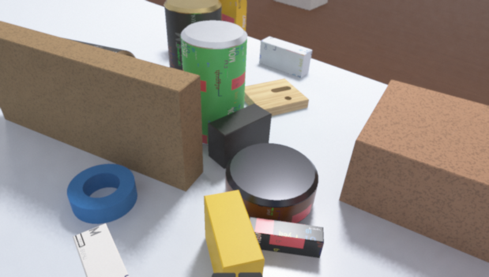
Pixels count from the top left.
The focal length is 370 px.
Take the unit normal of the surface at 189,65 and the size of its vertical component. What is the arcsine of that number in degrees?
0°
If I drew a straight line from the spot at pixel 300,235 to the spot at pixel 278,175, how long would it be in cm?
6 cm
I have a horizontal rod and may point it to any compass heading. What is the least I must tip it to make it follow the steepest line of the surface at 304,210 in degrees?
90°
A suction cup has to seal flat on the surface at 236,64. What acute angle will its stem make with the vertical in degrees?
90°
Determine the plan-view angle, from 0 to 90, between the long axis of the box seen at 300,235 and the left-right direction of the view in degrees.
8°
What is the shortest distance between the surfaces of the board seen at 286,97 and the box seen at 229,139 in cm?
4 cm
